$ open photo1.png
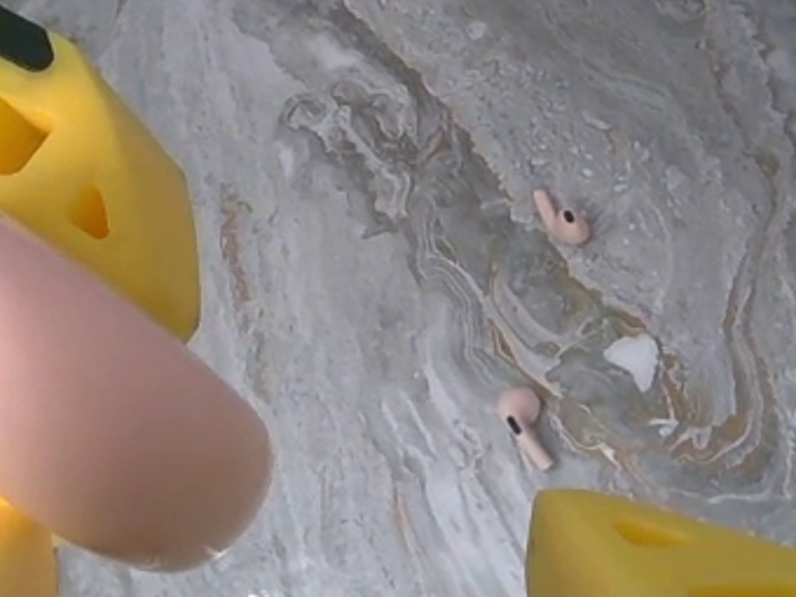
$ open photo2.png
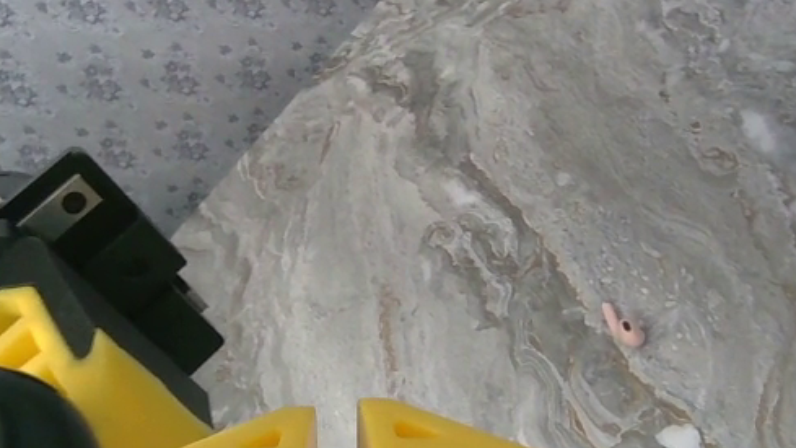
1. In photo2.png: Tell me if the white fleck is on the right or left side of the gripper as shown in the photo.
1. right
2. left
1
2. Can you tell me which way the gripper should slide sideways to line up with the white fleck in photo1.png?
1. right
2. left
1
